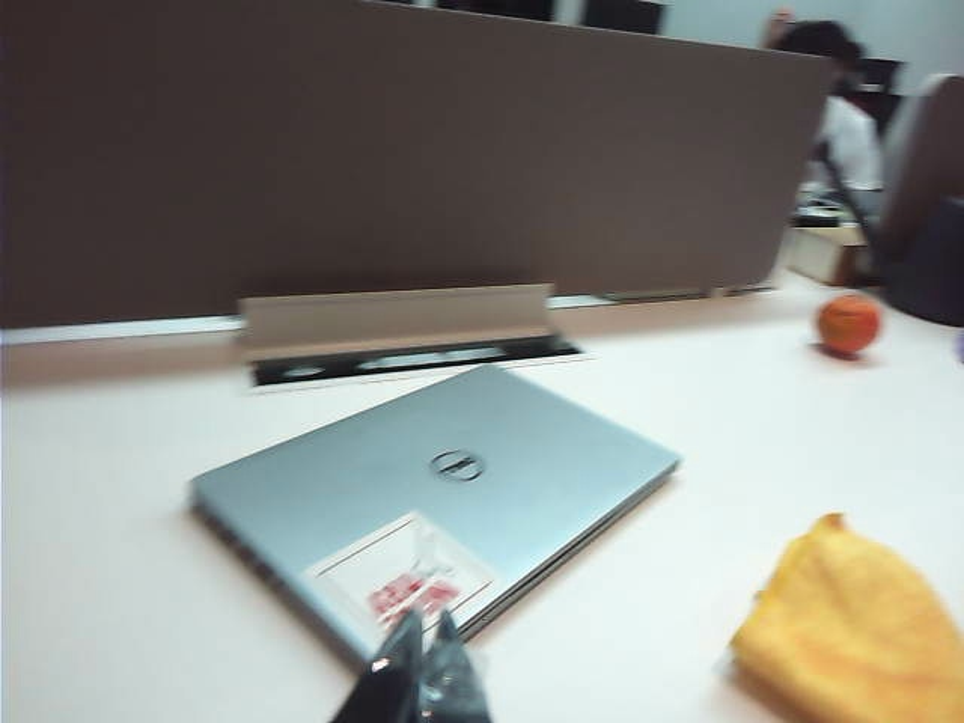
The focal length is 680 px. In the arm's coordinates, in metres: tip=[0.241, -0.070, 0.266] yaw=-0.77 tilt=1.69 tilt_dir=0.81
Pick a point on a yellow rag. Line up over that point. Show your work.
Yellow rag: at (848, 631)
Going straight down, the gripper lands: below the image
Error right in the image ~ 0.236 m
Error up in the image ~ 0.254 m
Image right, in the arm's axes = (cos(yaw), sin(yaw)) = (cos(-0.77), sin(-0.77)) = (0.718, -0.696)
Image up, in the arm's axes = (-sin(yaw), cos(yaw)) = (0.696, 0.718)
Move = error right * image right + error up * image up = 0.236 * (0.718, -0.696) + 0.254 * (0.696, 0.718) = (0.346, 0.018) m
Goal = tip + move = (0.241, -0.070) + (0.346, 0.018) = (0.587, -0.052) m
Length of the move = sqrt(0.346**2 + 0.018**2) = 0.346 m
Already lined up (within 0.02 m)? 0.346 >= 0.02, so no
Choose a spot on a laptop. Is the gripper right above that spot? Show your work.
Laptop: at (454, 493)
Going straight down, the gripper lands: below the image
Error right in the image ~ -0.011 m
Error up in the image ~ 0.357 m
Image right, in the arm's axes = (cos(yaw), sin(yaw)) = (cos(-0.77), sin(-0.77)) = (0.718, -0.696)
Image up, in the arm's axes = (-sin(yaw), cos(yaw)) = (0.696, 0.718)
Move = error right * image right + error up * image up = -0.011 * (0.718, -0.696) + 0.357 * (0.696, 0.718) = (0.241, 0.264) m
Goal = tip + move = (0.241, -0.070) + (0.241, 0.264) = (0.482, 0.194) m
Length of the move = sqrt(0.241**2 + 0.264**2) = 0.357 m
Lined up (within 0.02 m)? 0.357 >= 0.02, so no
